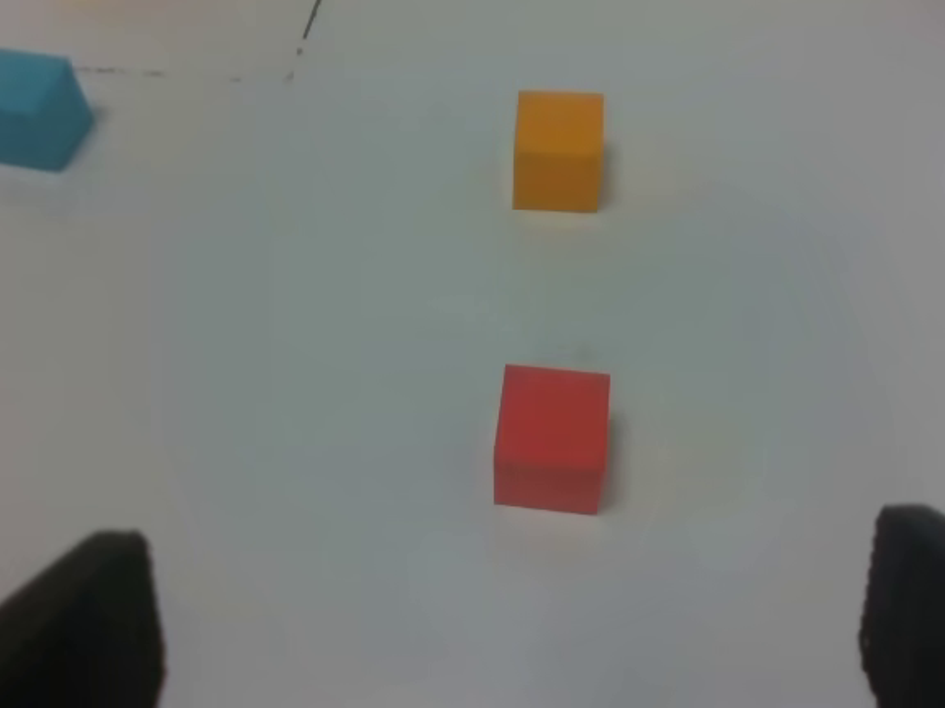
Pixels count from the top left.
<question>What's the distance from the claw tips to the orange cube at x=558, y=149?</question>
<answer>309 mm.</answer>
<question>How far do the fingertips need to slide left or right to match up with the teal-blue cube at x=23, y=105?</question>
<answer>Left 191 mm.</answer>
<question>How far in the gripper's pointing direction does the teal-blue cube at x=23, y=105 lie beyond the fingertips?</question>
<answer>332 mm.</answer>
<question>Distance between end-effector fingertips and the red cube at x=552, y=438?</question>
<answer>214 mm.</answer>
